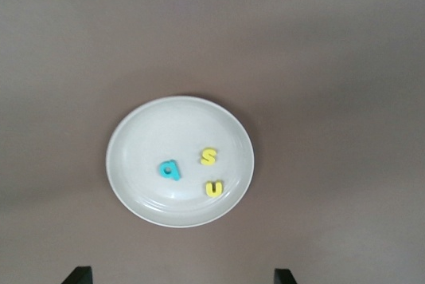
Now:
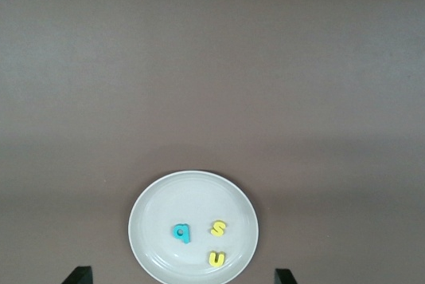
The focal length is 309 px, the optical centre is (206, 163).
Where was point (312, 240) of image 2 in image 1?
[313, 146]
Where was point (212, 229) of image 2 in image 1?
[201, 159]
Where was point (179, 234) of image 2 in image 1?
[167, 172]
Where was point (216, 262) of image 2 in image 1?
[214, 192]
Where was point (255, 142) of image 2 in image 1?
[230, 46]
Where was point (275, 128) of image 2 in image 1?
[250, 23]
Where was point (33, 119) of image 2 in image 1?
out of view
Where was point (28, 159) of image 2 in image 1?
out of view
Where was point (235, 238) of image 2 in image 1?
[229, 162]
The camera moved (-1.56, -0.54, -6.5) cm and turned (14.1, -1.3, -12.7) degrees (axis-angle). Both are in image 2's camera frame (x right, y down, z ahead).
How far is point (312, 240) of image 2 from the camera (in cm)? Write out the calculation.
Same point in image 1: (313, 146)
Lens distortion: small
Without the rotation = (313, 146) rotated by (-14.1, 1.3, 12.7) degrees = (316, 248)
Shift in y = 248 - 240 = 8 px, too small to triangulate
Estimated depth: about 49.2 cm
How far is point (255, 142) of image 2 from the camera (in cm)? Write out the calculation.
Same point in image 1: (230, 46)
Lens distortion: small
Without the rotation = (230, 46) rotated by (-14.1, 1.3, 12.7) degrees = (251, 135)
Shift in y = 135 - 142 = -7 px, too small to triangulate
Estimated depth: about 46.0 cm
